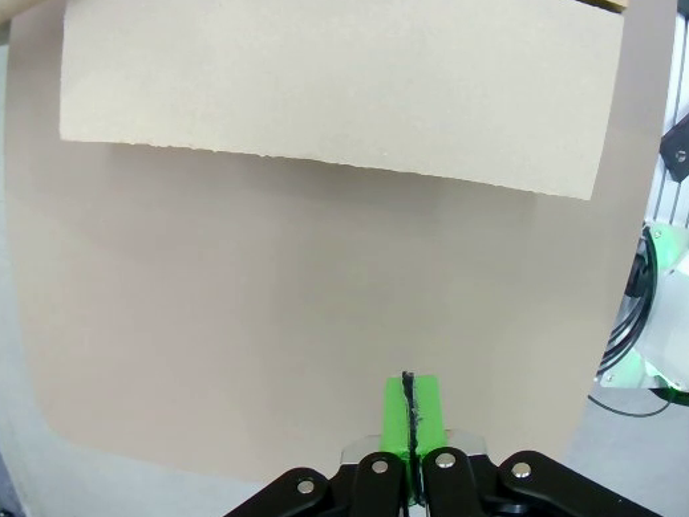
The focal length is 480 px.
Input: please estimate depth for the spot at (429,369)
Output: 429mm
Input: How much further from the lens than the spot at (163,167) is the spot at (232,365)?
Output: 57mm
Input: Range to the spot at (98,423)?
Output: 461mm
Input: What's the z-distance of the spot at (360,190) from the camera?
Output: 377mm
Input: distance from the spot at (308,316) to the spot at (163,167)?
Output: 176mm
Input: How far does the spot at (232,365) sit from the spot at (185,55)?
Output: 283mm
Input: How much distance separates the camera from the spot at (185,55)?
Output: 244mm
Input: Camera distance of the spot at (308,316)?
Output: 412mm
